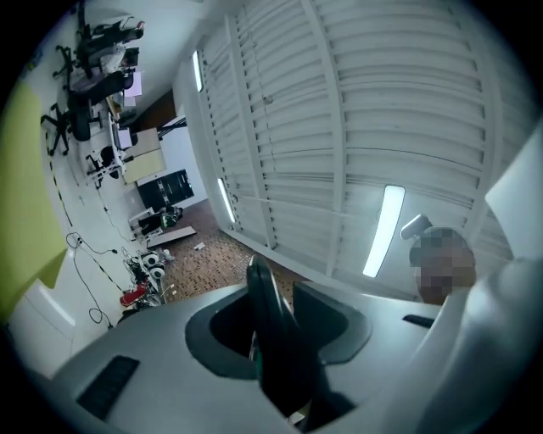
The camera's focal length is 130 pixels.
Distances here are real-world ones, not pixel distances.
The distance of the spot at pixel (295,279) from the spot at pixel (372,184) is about one hundred ninety-seven centimetres.
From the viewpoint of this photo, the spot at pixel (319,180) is one hundred seventy-four centimetres away.
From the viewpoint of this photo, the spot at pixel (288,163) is one hundred ninety-two centimetres away.
